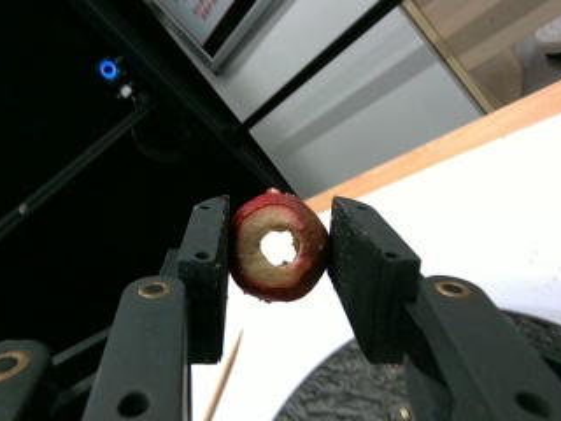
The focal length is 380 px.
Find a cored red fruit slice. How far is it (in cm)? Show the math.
Pixel: (274, 213)
Edge pixels: (278, 192), (278, 300)
Apparent span = 300 − 192 = 108 px
True span ≈ 3.0 cm
Depth = focal length × true span ÷ apparent span = 380 × 3.0 ÷ 108 = 10.6 cm
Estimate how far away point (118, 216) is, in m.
1.276
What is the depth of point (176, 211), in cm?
139.8
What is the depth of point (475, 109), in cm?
124.2
